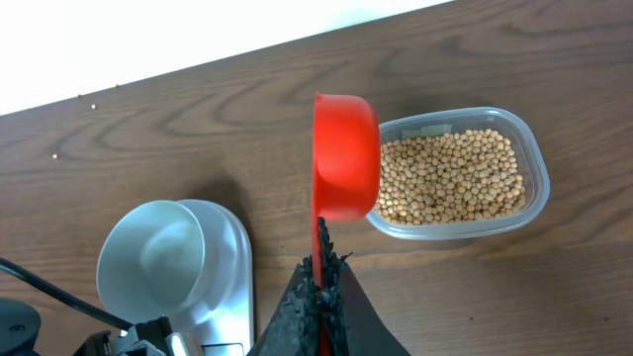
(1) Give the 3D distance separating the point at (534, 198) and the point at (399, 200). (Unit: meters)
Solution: About 0.112 meters.
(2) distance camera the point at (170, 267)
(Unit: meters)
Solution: About 0.362 meters.
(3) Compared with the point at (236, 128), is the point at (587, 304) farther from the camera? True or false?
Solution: False.
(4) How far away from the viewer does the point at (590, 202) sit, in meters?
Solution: About 0.319 meters.
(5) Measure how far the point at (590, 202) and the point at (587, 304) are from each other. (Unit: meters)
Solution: About 0.099 meters.
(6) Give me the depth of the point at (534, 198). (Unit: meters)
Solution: About 0.269 meters.
